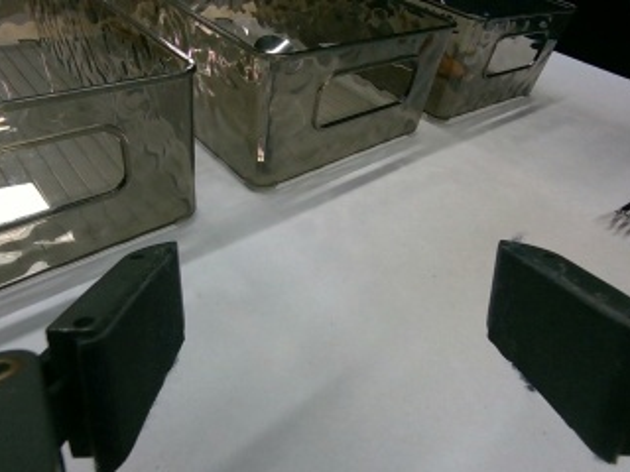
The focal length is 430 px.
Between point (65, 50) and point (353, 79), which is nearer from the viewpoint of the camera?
point (65, 50)

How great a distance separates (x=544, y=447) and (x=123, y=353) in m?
0.15

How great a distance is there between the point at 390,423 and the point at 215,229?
12.1 centimetres

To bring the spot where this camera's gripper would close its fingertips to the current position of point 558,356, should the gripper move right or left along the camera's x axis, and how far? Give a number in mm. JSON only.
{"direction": "right", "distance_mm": 39}

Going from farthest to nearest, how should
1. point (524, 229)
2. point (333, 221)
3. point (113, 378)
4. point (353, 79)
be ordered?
point (353, 79) > point (524, 229) > point (333, 221) > point (113, 378)

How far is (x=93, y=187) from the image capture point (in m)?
0.21

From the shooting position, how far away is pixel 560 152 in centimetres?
33.3

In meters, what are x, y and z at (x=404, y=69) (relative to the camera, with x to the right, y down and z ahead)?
(0.059, -0.110, 0.284)

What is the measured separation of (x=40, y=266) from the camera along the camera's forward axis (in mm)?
170

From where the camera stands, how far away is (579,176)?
30.9 centimetres

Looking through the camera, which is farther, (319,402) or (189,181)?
(189,181)

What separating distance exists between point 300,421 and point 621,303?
0.11 meters

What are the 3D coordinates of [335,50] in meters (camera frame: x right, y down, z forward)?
(0.010, -0.091, 0.209)

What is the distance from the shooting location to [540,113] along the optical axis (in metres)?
0.38

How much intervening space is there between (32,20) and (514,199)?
387 mm

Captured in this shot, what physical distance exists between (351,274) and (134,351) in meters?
0.14

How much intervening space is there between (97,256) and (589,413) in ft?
0.61

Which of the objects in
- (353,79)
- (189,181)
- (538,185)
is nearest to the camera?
(189,181)

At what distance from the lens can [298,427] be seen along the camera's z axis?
14.7 centimetres

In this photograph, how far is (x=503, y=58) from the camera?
33.4 cm

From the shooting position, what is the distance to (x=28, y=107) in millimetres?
133

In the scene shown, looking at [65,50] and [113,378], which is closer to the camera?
[113,378]

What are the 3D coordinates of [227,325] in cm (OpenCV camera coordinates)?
(-3.6, 3.7, 17.3)

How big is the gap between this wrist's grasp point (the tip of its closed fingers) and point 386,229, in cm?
12.5

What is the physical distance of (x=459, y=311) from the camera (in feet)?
0.65

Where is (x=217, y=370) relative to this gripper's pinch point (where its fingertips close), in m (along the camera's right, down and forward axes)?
(-0.043, 0.043, 0.044)

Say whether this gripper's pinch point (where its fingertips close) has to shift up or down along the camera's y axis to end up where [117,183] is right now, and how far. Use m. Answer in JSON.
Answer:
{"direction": "up", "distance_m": 0.029}
